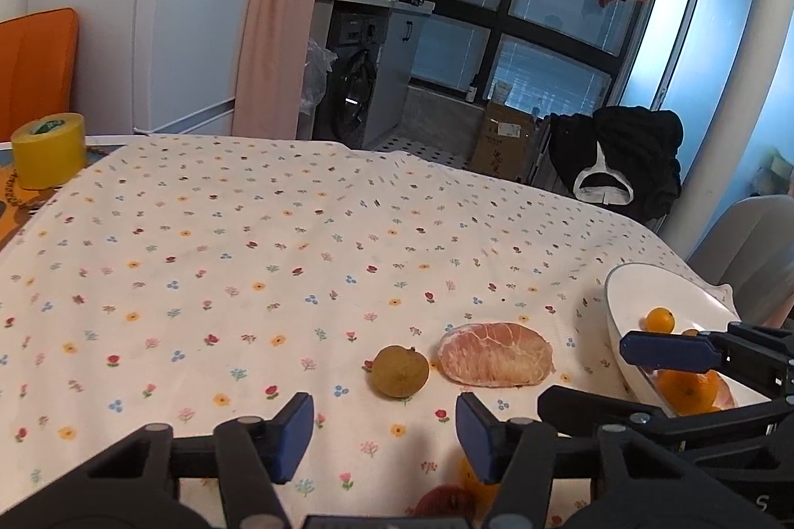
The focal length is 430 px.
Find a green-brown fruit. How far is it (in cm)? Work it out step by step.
Position in the image: (398, 369)
Edges: (372, 367), (428, 377)
Span in the image = sqrt((428 - 372)**2 + (377 - 367)**2) = 57 px
True span ~ 2.8 cm
Distance = focal length * true span / span in the image = 430 * 2.8 / 57 = 21.1 cm
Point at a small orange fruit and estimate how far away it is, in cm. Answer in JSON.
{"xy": [658, 320], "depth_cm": 28.3}
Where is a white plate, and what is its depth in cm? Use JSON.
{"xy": [636, 289], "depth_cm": 30.0}
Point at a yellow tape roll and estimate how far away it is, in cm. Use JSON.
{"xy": [50, 147], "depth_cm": 26.9}
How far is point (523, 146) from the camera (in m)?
2.209
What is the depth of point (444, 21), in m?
2.248
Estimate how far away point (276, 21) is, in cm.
90.5
